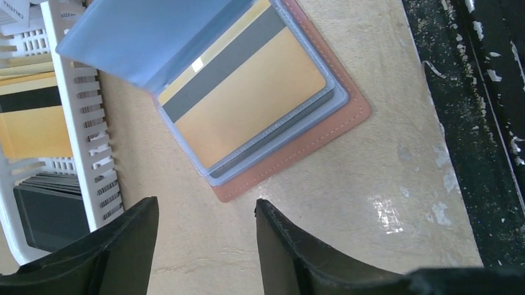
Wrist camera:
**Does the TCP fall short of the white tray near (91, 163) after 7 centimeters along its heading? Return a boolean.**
False

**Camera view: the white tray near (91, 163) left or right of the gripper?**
left

